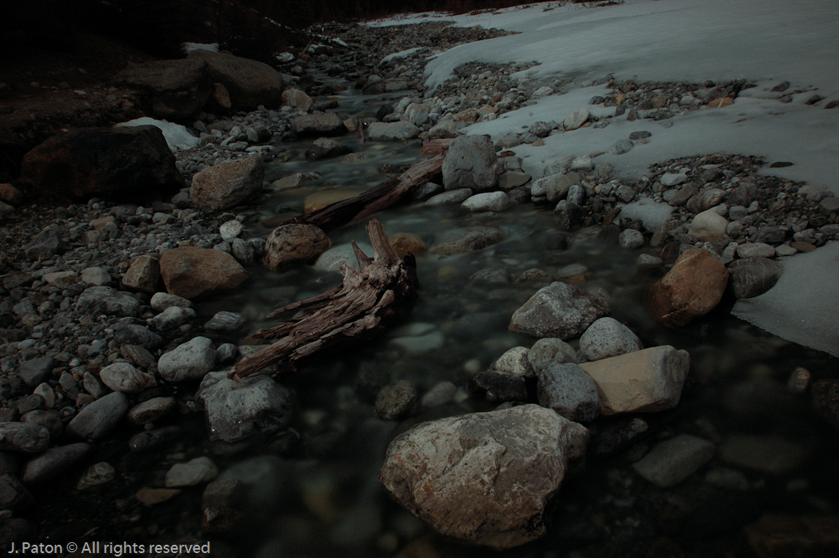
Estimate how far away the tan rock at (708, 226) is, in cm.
286.1
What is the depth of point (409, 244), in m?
3.492
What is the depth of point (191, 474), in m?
1.860
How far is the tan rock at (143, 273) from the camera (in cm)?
301.6
